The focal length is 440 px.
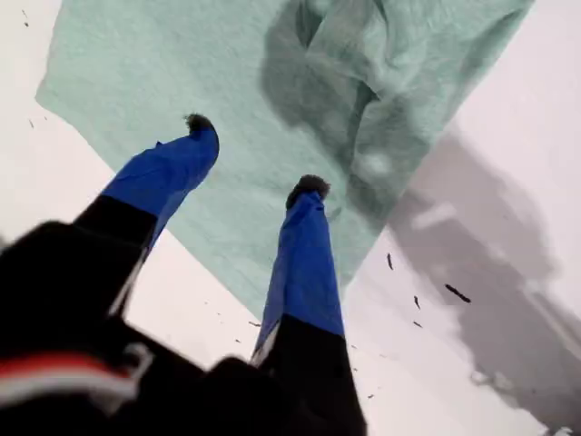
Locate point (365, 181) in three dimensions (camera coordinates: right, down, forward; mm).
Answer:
(41, -20, 236)

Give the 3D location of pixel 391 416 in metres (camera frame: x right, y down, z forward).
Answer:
(0.072, 0.137, 0.309)

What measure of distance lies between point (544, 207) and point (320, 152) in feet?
0.362

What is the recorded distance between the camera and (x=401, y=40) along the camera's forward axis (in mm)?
186

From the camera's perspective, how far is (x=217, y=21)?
0.235 m

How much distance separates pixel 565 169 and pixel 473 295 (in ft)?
0.263

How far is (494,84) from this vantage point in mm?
189

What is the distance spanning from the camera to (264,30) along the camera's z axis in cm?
22.5

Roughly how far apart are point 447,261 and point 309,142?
0.319ft

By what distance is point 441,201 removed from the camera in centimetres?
22.3

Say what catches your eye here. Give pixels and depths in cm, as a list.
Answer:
- collar [362,73]: 20.1 cm

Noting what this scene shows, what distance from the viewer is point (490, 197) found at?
21.2 centimetres

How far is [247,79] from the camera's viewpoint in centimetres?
24.3

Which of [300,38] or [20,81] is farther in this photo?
[20,81]

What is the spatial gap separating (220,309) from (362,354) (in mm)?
111

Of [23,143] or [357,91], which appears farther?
[23,143]

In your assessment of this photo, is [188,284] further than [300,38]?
Yes

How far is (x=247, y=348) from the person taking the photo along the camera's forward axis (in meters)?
0.344
